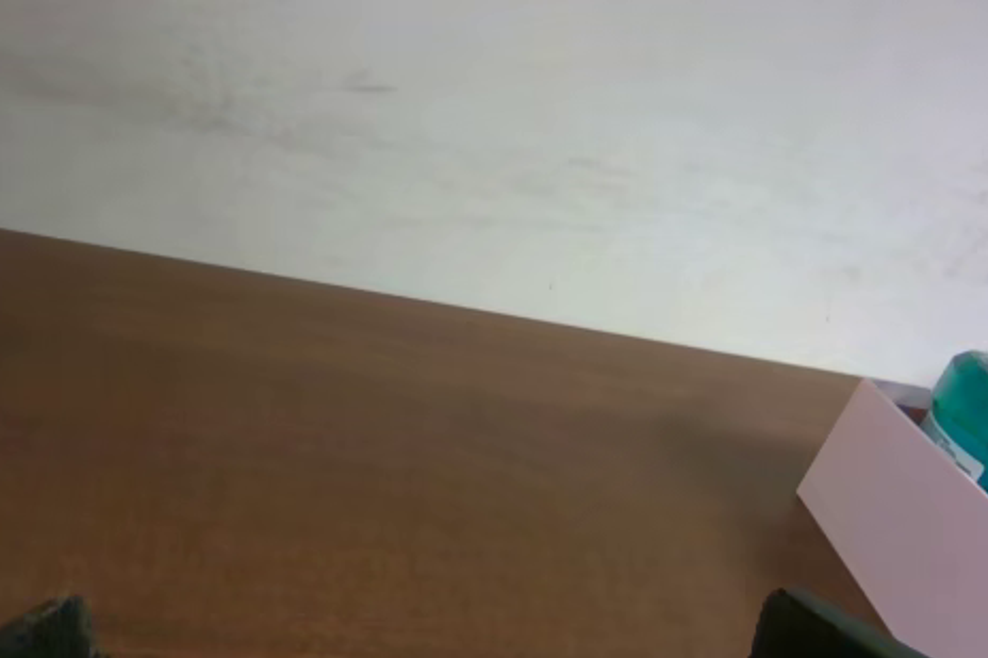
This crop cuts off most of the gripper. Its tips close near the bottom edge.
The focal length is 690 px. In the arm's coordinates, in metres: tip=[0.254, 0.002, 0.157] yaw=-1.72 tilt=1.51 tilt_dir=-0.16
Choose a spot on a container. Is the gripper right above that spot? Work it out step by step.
Container: at (944, 531)
Spot straight below the gripper: below the image
Gap right in the image ≈ 0.288 m
Gap up in the image ≈ 0.201 m
Image right, in the arm's axes = (cos(yaw), sin(yaw)) = (cos(-1.72), sin(-1.72)) = (-0.149, -0.989)
Image up, in the arm's axes = (-sin(yaw), cos(yaw)) = (0.989, -0.149)
Move = gap right × image right + gap up × image up = 0.288 × (-0.149, -0.989) + 0.201 × (0.989, -0.149) = (0.156, -0.315) m
New position = tip + move = (0.254, 0.002) + (0.156, -0.315) = (0.410, -0.313) m
Distance to move = √(0.156² + (-0.315)²) = 0.352 m
Lined up (within 0.02 m)? 0.352 ≥ 0.02, so no
